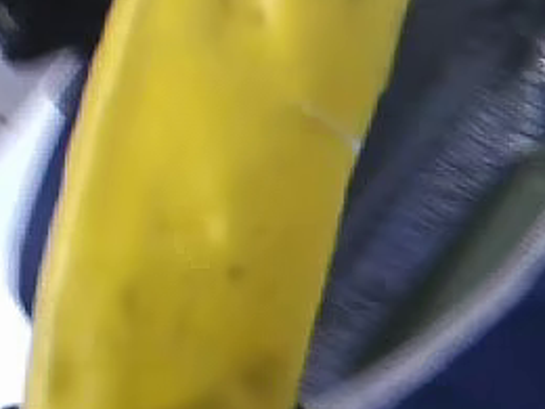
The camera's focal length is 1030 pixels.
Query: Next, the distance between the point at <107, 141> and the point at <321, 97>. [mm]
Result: 22
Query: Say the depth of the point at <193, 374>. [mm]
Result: 102
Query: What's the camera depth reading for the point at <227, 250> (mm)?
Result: 103
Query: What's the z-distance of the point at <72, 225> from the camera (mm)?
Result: 106
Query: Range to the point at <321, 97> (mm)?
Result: 107
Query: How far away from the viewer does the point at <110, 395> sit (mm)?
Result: 101
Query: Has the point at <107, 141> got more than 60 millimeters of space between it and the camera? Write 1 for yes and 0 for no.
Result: 1
